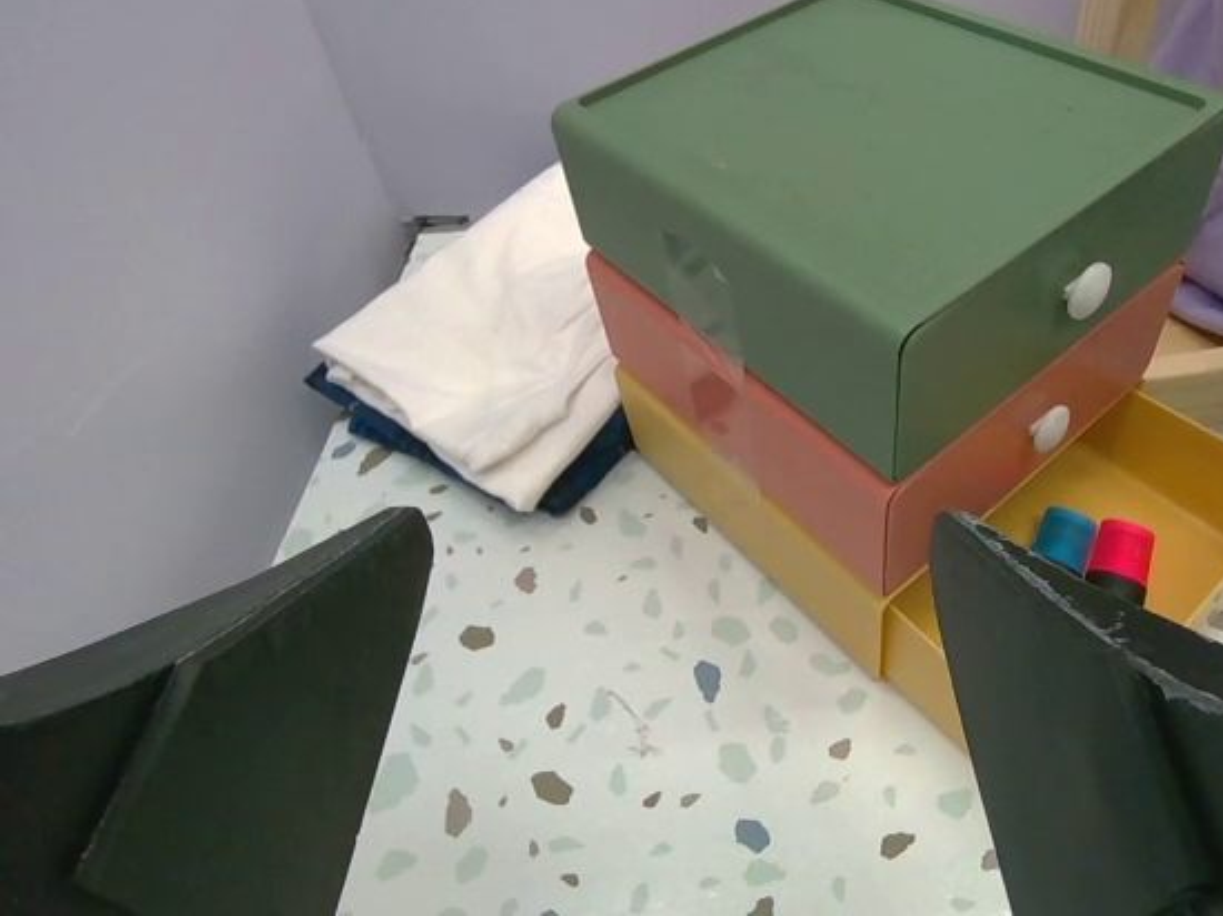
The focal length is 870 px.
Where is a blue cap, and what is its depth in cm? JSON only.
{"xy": [1064, 532], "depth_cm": 42.5}
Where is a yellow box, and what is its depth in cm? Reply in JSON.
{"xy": [1144, 465], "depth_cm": 45.2}
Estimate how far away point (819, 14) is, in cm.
40.7
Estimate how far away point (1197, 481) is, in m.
0.43
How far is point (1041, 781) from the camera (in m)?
0.10
